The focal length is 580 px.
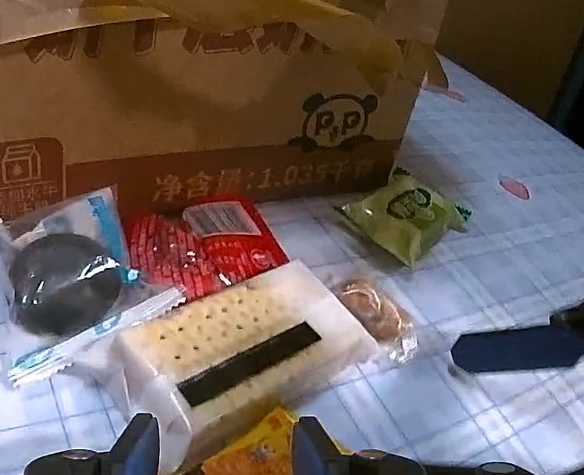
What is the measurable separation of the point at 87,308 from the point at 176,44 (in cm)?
11.3

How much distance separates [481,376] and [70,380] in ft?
0.58

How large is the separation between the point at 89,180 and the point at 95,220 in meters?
0.04

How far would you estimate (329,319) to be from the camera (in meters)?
0.23

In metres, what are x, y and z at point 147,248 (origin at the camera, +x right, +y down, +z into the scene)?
(-0.063, 0.004, 0.250)

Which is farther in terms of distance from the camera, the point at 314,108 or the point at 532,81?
the point at 532,81

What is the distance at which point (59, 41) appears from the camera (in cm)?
20.4

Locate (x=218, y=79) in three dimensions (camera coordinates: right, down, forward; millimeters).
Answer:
(-31, -70, 250)

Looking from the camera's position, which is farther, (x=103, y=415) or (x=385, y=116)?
(x=385, y=116)

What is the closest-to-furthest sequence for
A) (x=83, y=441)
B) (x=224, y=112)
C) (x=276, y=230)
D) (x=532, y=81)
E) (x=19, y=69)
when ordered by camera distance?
(x=83, y=441) < (x=19, y=69) < (x=224, y=112) < (x=276, y=230) < (x=532, y=81)

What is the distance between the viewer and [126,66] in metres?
0.22

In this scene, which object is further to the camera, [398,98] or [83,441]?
[398,98]

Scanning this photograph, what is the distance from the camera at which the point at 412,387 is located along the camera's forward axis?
23.7cm

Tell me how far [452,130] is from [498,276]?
0.18 meters

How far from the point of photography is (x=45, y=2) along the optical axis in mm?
186

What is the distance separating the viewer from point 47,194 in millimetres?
242

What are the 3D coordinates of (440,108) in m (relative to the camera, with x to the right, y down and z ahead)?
(0.132, -0.115, 0.498)

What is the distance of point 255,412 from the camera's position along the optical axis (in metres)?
0.20

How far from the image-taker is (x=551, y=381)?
25.9cm

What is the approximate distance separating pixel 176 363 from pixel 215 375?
0.01 m

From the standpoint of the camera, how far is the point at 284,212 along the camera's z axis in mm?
313

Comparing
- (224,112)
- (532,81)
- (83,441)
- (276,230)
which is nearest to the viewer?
(83,441)

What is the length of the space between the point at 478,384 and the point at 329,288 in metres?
0.08
